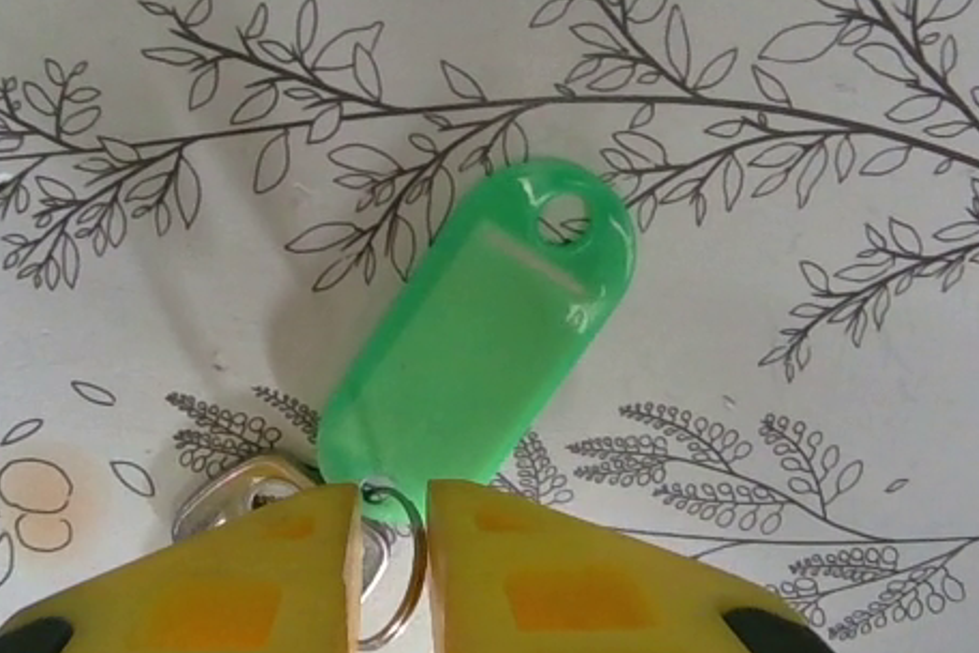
Q1. Am I, at my fingertips, closer than 10 mm to the green key at (477, 323)?
A1. no

